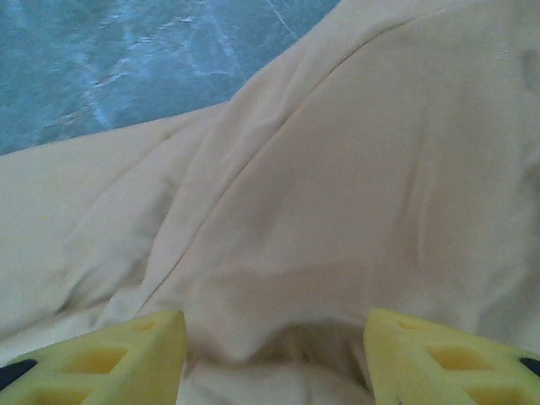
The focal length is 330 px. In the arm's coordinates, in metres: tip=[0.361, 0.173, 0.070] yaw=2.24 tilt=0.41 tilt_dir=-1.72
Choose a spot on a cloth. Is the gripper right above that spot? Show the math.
Cloth: at (364, 179)
Going straight down, the gripper lands at: (300, 278)
Offset right in the picture ≈ 0.022 m
Offset up in the picture ≈ 0.037 m
Picture right, in the arm's axes = (cos(yaw), sin(yaw)) = (cos(2.24), sin(2.24)) = (-0.620, 0.784)
Picture up, in the arm's axes = (-sin(yaw), cos(yaw)) = (-0.784, -0.620)
Move = offset right · picture right + offset up · picture up = 0.022 · (-0.620, 0.784) + 0.037 · (-0.784, -0.620) = (-0.043, -0.006) m
New position = tip + move = (0.361, 0.173) + (-0.043, -0.006) = (0.318, 0.167) m
Distance to move = √((-0.043)² + (-0.006)²) = 0.043 m
Lined up (within 0.02 m)? 0.043 ≥ 0.02, so no
